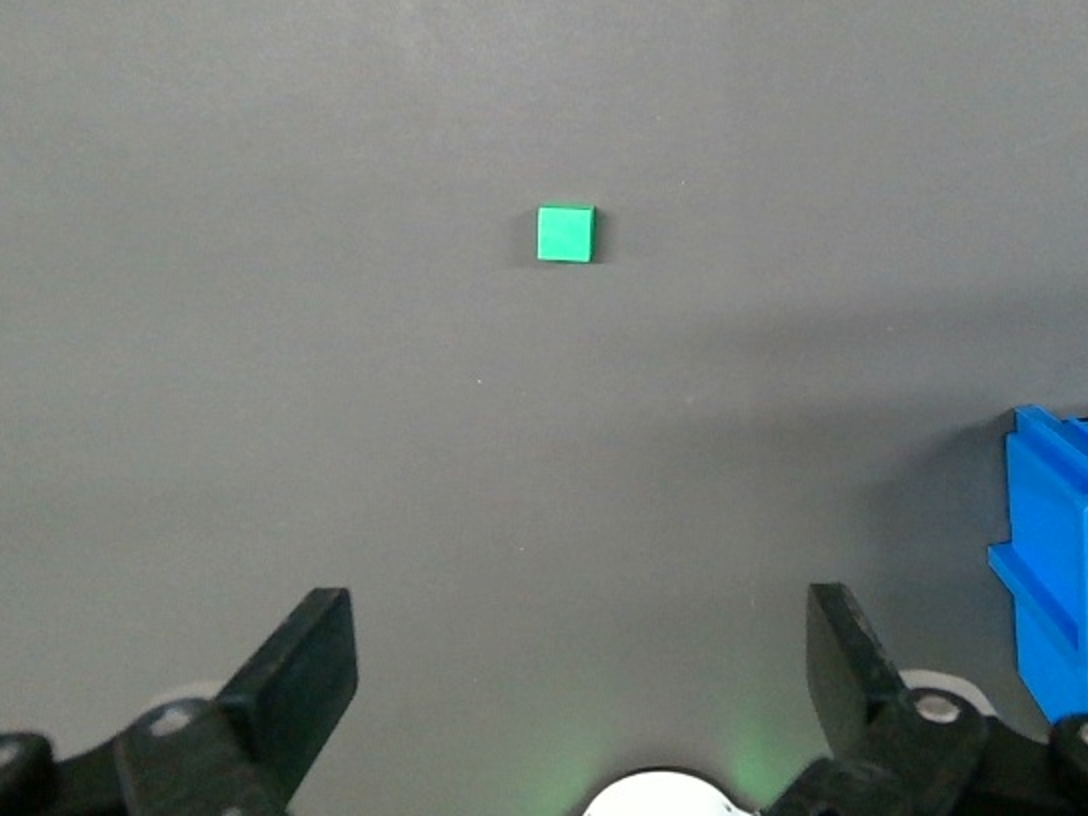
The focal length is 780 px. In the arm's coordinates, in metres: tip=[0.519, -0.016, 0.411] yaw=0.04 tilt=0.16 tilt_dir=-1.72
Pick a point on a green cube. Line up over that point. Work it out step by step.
Green cube: pixel (567, 225)
Where the gripper would land: (634, 293)
Offset right in the image: about -0.045 m
Offset up in the image: about 0.052 m
Image right, in the arm's axes = (cos(yaw), sin(yaw)) = (cos(0.04), sin(0.04)) = (0.999, 0.040)
Image up, in the arm's axes = (-sin(yaw), cos(yaw)) = (-0.040, 0.999)
Move = offset right * image right + offset up * image up = -0.045 * (0.999, 0.040) + 0.052 * (-0.040, 0.999) = (-0.047, 0.050) m
New position = tip + move = (0.519, -0.016) + (-0.047, 0.050) = (0.472, 0.034) m
Length of the move = sqrt((-0.047)^2 + 0.050^2) = 0.069 m
Lined up before the move (within 0.02 m)? 0.069 >= 0.02, so no
